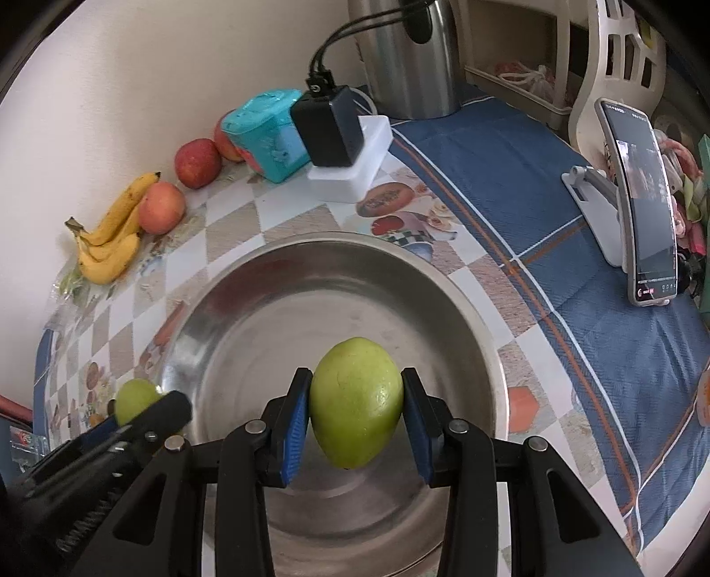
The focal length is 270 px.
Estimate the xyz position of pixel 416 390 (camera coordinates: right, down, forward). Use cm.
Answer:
(2.3, 3.8, 9.6)

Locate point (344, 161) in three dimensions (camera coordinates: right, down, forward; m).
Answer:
(-0.008, -0.106, 0.211)

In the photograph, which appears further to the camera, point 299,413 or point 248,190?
point 248,190

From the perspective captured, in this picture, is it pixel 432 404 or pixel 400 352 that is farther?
pixel 400 352

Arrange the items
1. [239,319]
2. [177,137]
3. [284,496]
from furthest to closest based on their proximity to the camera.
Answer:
[177,137] → [239,319] → [284,496]

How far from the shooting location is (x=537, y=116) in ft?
0.857

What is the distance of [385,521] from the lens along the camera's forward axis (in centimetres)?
11.5

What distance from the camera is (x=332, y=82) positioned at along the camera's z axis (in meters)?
0.162

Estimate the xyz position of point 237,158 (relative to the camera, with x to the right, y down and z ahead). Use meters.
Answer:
(-0.158, -0.179, 0.318)

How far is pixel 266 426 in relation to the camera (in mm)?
73

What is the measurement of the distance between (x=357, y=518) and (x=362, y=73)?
0.553 m

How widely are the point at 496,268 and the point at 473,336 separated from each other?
71mm

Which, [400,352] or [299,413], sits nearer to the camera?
[299,413]

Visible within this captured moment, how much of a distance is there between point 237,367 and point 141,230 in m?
0.312

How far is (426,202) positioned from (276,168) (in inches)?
6.22

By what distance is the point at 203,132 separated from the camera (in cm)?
33.7

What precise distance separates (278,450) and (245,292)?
15.0 centimetres

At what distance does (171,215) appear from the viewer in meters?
0.283

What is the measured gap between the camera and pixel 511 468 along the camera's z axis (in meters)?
0.058

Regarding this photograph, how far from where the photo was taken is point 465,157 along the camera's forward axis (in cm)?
23.3

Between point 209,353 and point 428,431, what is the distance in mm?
180

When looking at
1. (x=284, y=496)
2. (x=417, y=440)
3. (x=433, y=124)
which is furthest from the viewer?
(x=433, y=124)

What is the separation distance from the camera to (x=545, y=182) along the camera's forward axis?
200 millimetres
